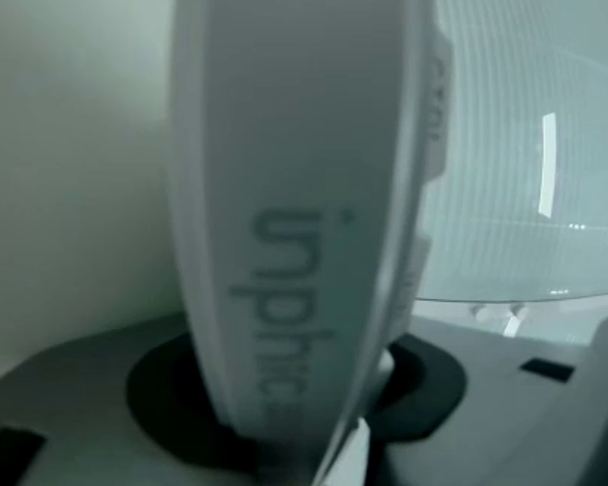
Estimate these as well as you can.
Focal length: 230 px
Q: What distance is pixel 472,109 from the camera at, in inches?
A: 11.5 in
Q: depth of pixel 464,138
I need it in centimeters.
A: 31.3 cm
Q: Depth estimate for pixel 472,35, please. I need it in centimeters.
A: 24.1 cm
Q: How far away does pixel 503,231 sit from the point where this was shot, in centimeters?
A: 34.6 cm
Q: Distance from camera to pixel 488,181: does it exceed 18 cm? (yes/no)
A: yes
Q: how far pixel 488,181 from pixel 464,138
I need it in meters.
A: 0.090 m
